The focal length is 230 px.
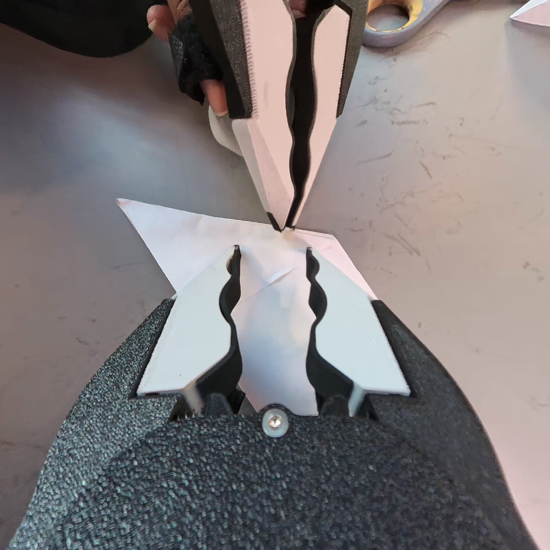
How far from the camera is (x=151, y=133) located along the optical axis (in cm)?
16.7

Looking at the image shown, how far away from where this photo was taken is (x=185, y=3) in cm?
9.7

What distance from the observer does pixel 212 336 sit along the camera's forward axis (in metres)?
0.078

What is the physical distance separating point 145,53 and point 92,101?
2.14 inches

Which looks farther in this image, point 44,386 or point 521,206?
point 521,206

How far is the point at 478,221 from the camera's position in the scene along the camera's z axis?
0.534 feet

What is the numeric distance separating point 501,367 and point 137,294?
24.3cm

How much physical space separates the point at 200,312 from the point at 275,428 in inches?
1.93

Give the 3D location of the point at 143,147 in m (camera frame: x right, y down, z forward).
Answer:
(-0.094, -0.092, 0.165)

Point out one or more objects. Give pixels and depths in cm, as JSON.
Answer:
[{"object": "scuffed grey table", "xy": [446, 178], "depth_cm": 16.6}]

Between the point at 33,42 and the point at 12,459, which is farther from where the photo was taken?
the point at 33,42

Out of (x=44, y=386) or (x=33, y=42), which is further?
(x=33, y=42)

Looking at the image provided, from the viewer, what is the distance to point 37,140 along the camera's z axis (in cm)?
16.4

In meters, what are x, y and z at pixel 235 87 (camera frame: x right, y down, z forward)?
(-0.016, -0.073, 0.090)

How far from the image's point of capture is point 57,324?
0.149 meters

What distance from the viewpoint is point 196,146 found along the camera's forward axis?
0.166 m

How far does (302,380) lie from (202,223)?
4.90 inches

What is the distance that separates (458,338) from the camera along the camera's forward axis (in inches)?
6.01
